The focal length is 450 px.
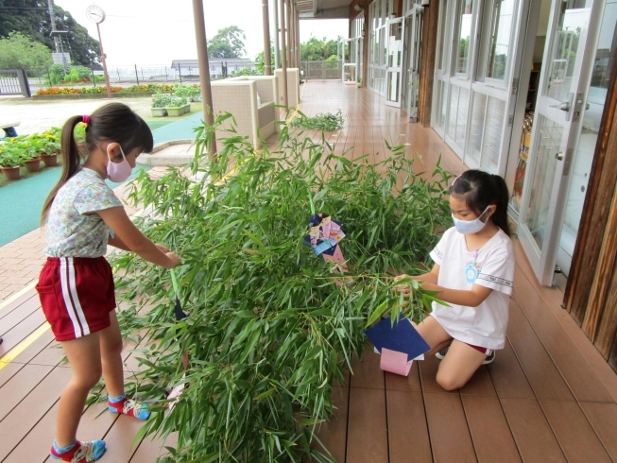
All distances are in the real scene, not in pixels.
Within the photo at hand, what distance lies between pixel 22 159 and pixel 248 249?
649 centimetres

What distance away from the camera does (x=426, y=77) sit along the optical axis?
7.36m

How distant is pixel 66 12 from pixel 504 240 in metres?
28.8

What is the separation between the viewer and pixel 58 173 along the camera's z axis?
696 cm

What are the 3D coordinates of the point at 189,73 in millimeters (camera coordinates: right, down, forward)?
(-7789, -10355, 29359)

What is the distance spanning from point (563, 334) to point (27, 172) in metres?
7.33

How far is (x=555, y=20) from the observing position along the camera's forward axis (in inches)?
103

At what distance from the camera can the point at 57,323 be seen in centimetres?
135

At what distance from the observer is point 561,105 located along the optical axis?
7.52 ft

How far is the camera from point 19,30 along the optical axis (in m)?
17.2

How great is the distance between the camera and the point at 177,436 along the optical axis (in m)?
1.58

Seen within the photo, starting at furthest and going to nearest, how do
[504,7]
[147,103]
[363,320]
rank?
[147,103], [504,7], [363,320]

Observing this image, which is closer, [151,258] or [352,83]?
[151,258]

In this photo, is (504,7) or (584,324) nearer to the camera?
(584,324)

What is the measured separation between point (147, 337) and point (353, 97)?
11.8 m

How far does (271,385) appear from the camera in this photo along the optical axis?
1461 mm

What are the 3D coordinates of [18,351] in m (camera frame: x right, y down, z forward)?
(-1.37, 0.57, 2.13)

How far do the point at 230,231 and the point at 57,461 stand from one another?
3.28ft

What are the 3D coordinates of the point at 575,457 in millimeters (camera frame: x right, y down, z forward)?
(868, 735, 1457)

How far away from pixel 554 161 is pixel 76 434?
8.94 feet

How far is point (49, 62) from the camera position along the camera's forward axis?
21.1 meters

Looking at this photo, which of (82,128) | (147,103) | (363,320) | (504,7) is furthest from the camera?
(147,103)

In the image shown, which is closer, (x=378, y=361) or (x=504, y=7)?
(x=378, y=361)
